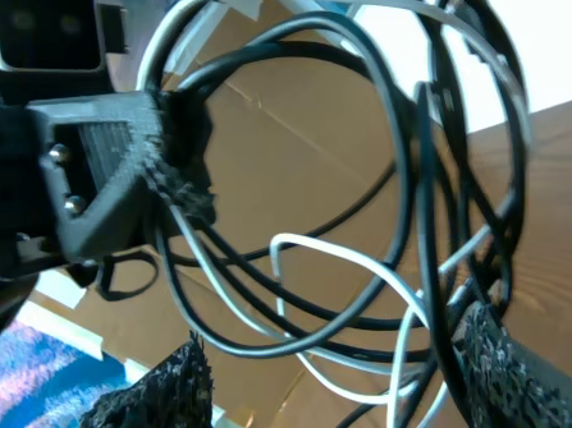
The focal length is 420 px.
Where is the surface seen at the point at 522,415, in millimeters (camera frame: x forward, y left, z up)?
(61, -37, -31)

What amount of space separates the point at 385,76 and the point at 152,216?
11.1 cm

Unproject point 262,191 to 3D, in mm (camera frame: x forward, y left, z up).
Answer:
(892, 47, 49)

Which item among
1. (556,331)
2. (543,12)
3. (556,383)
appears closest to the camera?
(556,383)

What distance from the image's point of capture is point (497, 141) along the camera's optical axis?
30.09 inches

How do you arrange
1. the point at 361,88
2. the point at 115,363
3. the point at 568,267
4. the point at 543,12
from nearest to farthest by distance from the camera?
1. the point at 568,267
2. the point at 543,12
3. the point at 115,363
4. the point at 361,88

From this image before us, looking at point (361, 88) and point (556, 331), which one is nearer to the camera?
point (556, 331)

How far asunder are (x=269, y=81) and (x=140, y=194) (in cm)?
79.1

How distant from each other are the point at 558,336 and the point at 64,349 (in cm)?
85.0

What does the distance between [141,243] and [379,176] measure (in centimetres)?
80.1

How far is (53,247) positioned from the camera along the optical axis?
185 mm

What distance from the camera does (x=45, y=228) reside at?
0.602 ft

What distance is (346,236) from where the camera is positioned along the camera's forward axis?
92.1cm

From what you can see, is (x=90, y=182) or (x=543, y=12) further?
(x=543, y=12)

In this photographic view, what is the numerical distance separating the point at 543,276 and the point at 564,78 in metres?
0.34

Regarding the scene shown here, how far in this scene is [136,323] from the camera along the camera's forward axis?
85.8cm

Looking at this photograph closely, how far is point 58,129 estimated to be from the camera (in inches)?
6.49

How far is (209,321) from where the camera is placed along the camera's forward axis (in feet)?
2.88

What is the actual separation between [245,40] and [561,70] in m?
0.60

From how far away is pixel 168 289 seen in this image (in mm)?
866

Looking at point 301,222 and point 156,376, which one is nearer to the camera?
point 156,376

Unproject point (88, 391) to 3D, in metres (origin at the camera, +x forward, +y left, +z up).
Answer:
(0.856, 0.391, -0.355)

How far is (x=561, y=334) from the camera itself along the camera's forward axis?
0.39 metres
